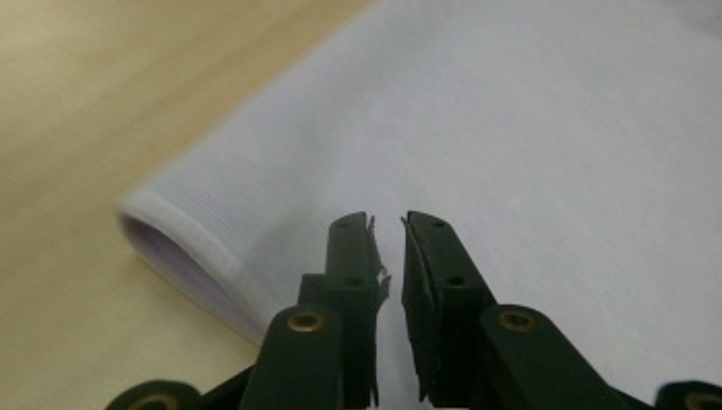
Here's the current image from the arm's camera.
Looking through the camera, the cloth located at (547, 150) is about 19.8 centimeters away.
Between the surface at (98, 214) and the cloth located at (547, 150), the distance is 17.5 centimeters.
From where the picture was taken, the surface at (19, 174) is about 13.0 centimeters away.
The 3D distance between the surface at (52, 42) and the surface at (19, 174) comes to 5.9 centimeters.
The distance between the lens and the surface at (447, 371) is 7.5 centimeters.
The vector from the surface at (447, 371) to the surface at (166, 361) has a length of 7.8 centimeters.
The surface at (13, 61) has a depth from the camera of 15.0 centimeters.
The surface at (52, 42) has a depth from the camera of 15.9 centimeters.
